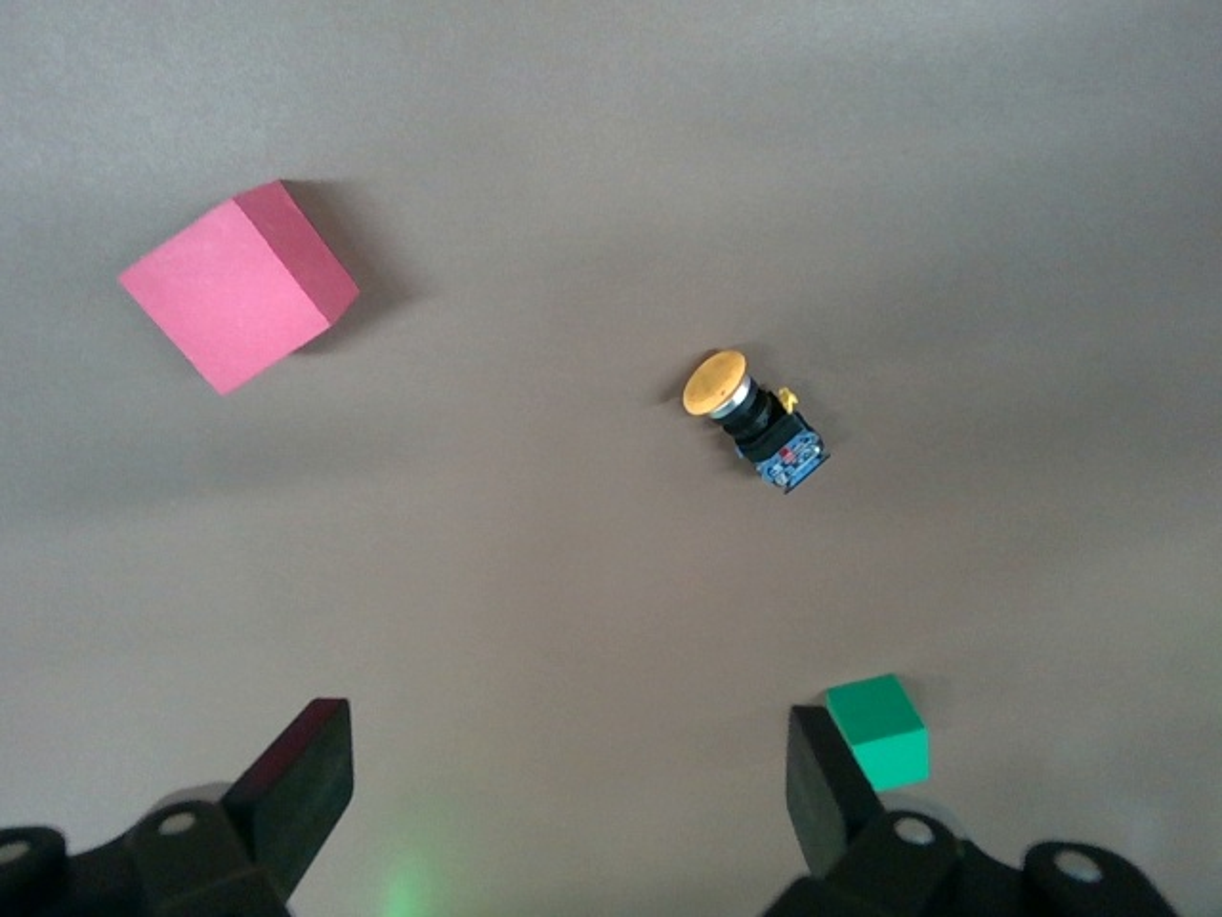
Q1. Width across the pink block, please. Use cm. Round it.
A1. 8 centimetres.

Q2. What's the distance from my viewpoint to the pink block, in cm? Round it.
A2. 29 centimetres.

